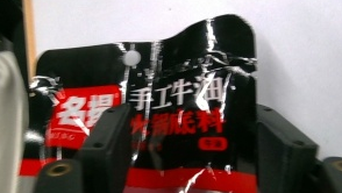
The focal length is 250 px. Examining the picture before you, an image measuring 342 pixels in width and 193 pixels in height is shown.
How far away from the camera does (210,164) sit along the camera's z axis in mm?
84

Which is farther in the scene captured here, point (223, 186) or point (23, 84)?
point (23, 84)

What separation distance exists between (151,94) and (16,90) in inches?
8.53

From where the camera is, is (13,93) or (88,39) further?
(13,93)

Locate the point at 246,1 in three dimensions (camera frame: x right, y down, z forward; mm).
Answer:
(40, -50, 136)

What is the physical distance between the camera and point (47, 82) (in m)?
0.126

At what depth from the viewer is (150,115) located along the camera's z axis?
0.326ft

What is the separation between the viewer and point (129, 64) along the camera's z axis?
11.6 centimetres

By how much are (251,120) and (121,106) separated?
0.049 meters

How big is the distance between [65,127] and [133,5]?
0.091 m

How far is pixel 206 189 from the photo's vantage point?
8.3 centimetres

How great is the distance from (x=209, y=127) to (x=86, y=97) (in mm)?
62

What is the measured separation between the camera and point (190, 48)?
97 millimetres

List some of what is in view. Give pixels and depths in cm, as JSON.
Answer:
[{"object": "packet", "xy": [193, 105], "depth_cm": 9.0}]

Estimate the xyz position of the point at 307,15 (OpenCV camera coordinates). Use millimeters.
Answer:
(65, -38, 122)

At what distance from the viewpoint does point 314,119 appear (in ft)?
0.350

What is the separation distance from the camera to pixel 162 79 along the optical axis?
0.337 feet

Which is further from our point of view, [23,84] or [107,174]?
[23,84]
